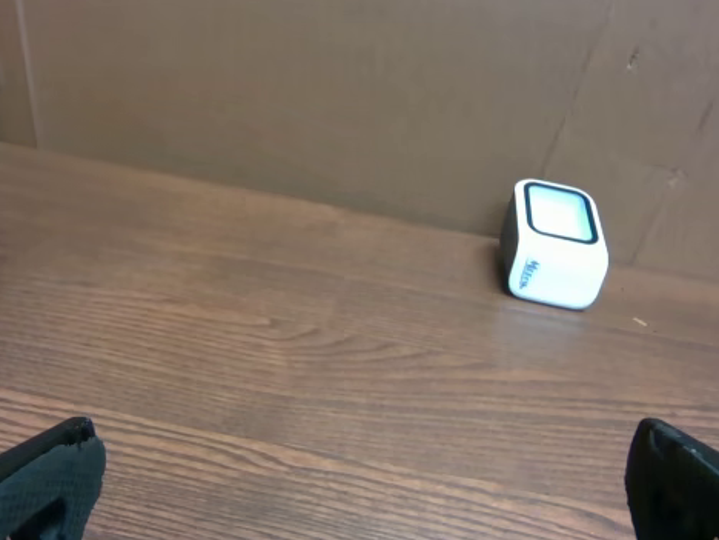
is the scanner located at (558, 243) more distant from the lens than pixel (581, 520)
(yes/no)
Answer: yes
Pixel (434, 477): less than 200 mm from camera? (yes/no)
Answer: no
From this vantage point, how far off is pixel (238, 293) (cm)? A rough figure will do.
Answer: 43
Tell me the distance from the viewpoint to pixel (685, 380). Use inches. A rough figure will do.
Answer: 17
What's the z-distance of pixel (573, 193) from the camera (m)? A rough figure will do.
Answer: 0.55
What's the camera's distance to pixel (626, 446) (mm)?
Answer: 356
